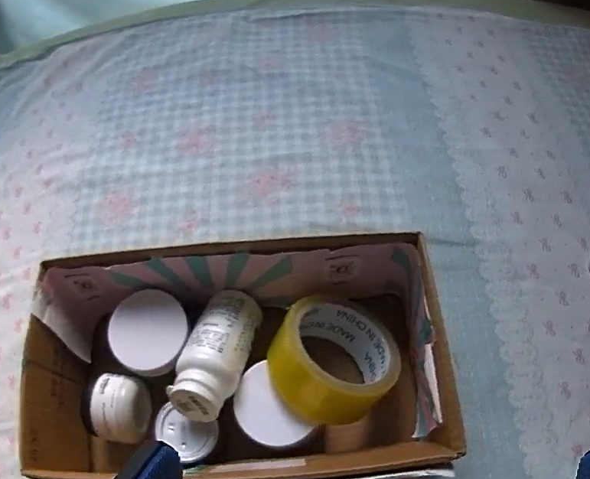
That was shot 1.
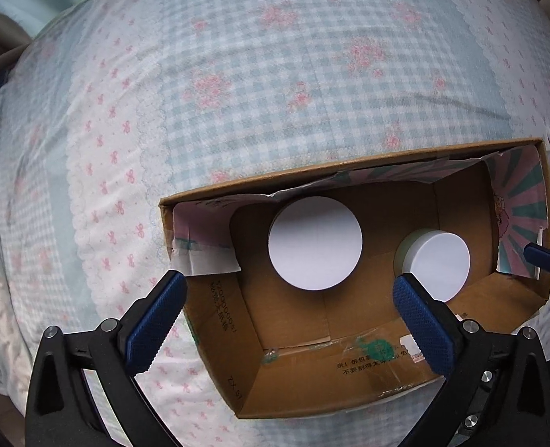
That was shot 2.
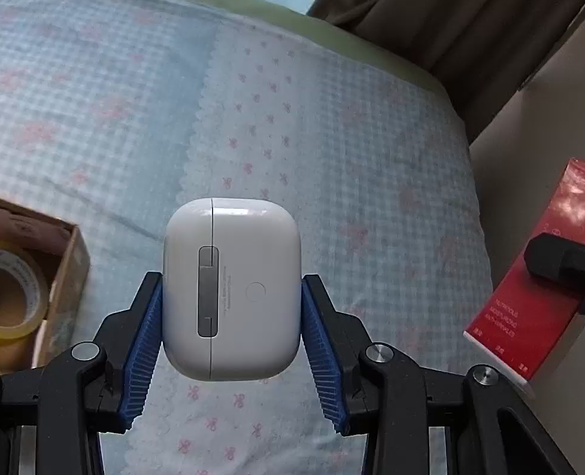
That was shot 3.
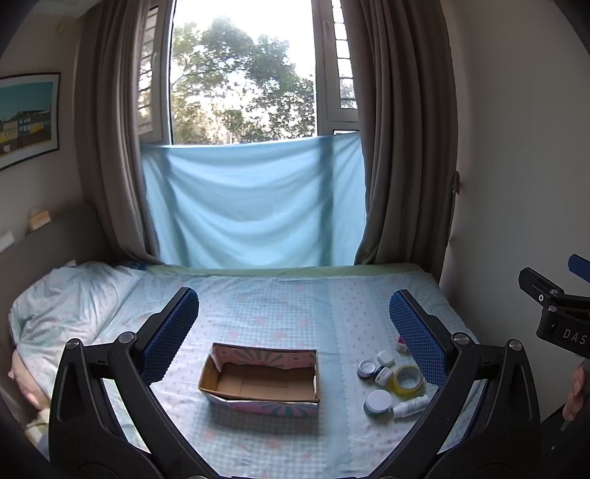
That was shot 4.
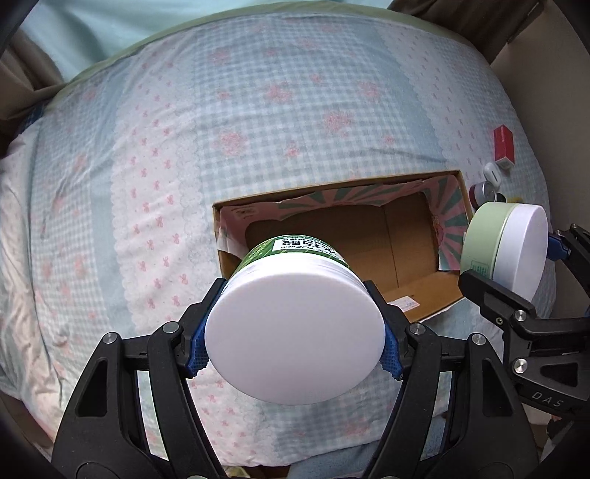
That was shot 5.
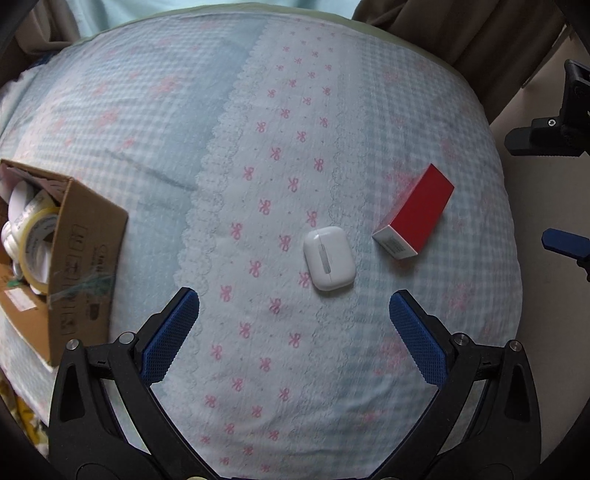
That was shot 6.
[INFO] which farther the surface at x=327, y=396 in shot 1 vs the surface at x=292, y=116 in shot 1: surface at x=292, y=116 in shot 1
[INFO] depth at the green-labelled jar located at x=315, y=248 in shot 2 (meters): 0.173
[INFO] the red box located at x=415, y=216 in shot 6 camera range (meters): 0.204
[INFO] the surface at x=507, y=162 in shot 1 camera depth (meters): 0.494
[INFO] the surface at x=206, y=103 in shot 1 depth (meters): 0.575
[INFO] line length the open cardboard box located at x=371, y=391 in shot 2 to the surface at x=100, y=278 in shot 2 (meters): 0.323
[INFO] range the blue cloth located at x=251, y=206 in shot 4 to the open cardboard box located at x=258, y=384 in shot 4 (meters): 0.908
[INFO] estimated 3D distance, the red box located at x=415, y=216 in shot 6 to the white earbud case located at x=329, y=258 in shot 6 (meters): 0.095
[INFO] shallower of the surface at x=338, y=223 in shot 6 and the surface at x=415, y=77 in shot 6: surface at x=338, y=223 in shot 6
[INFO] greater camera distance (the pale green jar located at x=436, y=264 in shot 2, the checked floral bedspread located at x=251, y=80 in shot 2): checked floral bedspread
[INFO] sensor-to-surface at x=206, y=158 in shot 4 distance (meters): 1.148
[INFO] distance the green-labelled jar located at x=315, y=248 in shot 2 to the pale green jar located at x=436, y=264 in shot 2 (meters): 0.115
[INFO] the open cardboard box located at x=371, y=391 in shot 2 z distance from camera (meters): 0.145
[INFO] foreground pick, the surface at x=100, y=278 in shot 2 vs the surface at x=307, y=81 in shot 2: surface at x=307, y=81 in shot 2
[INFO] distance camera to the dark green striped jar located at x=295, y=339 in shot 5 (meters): 0.071
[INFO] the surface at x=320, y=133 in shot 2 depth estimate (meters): 0.217
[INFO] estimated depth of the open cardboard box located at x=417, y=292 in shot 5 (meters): 0.278
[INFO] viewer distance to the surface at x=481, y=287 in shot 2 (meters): 0.194
